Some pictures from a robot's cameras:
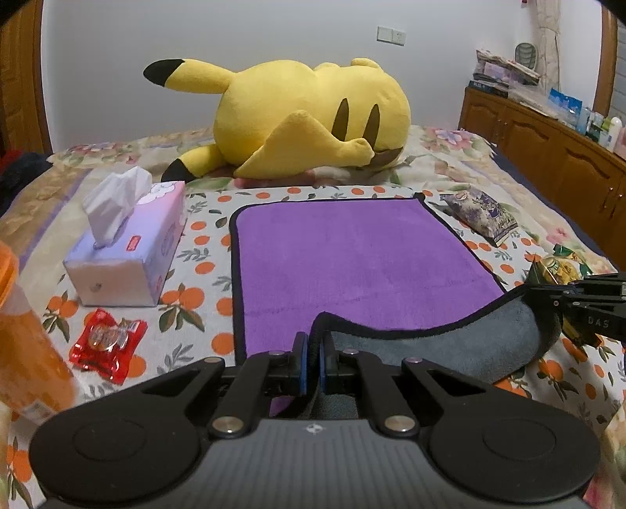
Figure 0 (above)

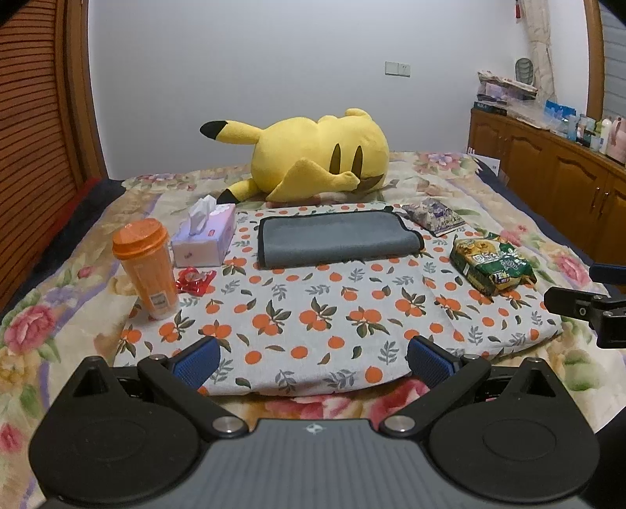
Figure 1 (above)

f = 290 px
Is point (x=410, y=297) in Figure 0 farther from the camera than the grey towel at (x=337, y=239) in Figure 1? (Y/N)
N.
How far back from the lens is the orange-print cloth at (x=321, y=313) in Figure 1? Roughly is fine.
41 cm.
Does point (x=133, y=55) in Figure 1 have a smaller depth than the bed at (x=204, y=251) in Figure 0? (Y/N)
N.
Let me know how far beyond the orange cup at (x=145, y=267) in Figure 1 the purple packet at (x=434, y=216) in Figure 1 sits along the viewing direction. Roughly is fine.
28 cm.
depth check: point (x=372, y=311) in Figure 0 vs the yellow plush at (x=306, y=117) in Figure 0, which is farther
The yellow plush at (x=306, y=117) in Figure 0.
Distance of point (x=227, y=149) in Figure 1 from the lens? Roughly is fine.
169 cm.
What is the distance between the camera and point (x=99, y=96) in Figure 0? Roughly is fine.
103 cm.
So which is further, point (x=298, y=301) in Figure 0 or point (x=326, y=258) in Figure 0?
Point (x=326, y=258) in Figure 0.
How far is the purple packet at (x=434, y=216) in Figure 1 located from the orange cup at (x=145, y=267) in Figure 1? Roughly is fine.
58 cm.
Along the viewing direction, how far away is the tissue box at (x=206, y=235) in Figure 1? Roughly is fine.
48 cm.
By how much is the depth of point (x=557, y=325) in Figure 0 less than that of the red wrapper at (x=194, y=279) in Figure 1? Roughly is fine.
25 cm.
